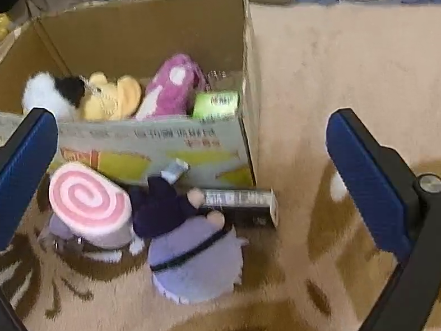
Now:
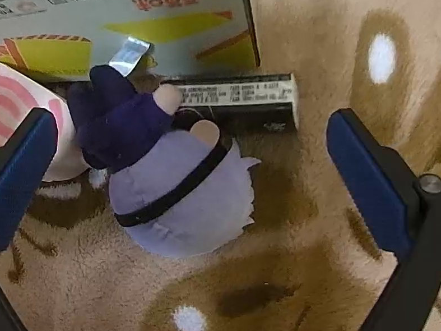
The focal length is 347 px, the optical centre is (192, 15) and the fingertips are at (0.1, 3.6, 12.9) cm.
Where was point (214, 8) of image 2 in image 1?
[229, 150]
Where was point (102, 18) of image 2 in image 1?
[160, 147]
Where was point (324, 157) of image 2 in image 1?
[291, 245]
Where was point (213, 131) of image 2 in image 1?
[221, 218]
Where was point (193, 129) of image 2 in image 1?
[208, 215]
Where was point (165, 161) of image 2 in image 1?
[189, 232]
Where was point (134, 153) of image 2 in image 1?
[169, 226]
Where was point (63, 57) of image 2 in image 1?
[127, 167]
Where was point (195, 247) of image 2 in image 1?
[201, 290]
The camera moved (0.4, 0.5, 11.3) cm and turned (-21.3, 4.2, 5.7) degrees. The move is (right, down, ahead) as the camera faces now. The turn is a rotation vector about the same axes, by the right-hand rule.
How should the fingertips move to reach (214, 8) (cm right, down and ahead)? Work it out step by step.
Same point in image 1: (229, 150)
Lens distortion: small
Corrected for the turn = (229, 150) rotated by (21.3, -4.2, -5.7) degrees = (208, 12)
Parallax in x = 208 - 214 = -6 px, too small to triangulate
Estimated depth: about 13.4 cm
Right of the camera = (x - centre x) * depth / focal length = (214 - 192) * 13.4 / 347 = 0.8 cm
Down from the camera = (y - centre y) * depth / focal length = (8 - 15) * 13.4 / 347 = -0.3 cm
From the fingertips = (right, down, depth) - fingertips = (0.8, -0.3, 13.4) - (0.1, 3.6, 12.9) = (0.7, -3.9, 0.5) cm
Is that point where the fingertips would close? no
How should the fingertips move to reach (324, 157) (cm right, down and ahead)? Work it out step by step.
Same point in image 1: (291, 245)
Lens distortion: too large to triangulate
Estimated depth: about 16.4 cm
Right of the camera: about 7.0 cm
Down from the camera: about 7.6 cm
From the fingertips = (right, down, depth) - fingertips = (7.0, 7.6, 16.4) - (0.1, 3.6, 12.9) = (6.9, 4.0, 3.5) cm
Is that point where the fingertips would close? no
